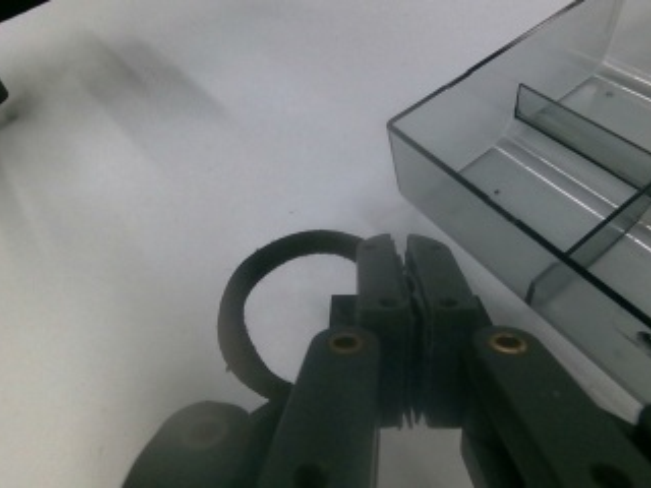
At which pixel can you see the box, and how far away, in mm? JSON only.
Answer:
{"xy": [580, 184], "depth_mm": 156}

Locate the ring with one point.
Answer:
(269, 295)

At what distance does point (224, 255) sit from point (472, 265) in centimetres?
9.5

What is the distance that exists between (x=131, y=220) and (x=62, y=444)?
0.091 metres

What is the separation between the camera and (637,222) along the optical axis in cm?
14.2

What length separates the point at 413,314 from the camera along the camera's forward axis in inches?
3.18

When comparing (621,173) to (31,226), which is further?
(31,226)

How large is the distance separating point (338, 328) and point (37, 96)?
0.290 meters

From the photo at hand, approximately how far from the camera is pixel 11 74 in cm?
30.3

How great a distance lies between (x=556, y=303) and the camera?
113 millimetres

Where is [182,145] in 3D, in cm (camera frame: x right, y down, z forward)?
(-7.0, -4.9, 22.3)

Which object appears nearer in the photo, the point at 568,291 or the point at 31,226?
the point at 568,291

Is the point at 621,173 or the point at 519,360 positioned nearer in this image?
the point at 519,360

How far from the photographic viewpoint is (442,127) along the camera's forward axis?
149mm

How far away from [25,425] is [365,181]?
0.149 meters

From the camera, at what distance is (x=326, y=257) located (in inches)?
6.56

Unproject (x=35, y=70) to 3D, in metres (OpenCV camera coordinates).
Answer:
(-0.187, -0.113, 0.300)

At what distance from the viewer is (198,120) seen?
0.761 feet

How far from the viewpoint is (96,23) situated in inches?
12.60
